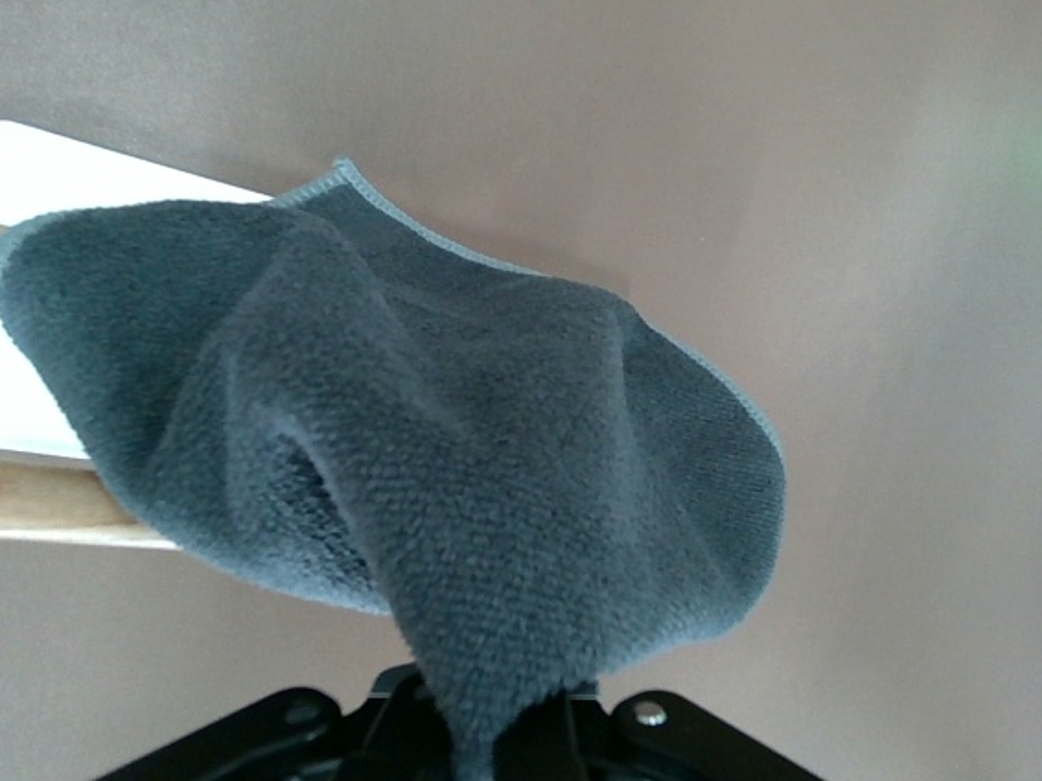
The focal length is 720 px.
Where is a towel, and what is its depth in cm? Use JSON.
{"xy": [446, 468], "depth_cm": 11.3}
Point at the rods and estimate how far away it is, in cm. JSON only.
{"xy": [39, 503], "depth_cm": 13.4}
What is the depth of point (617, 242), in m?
0.313
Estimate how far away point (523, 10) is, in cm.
27.5
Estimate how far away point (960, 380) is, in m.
0.422
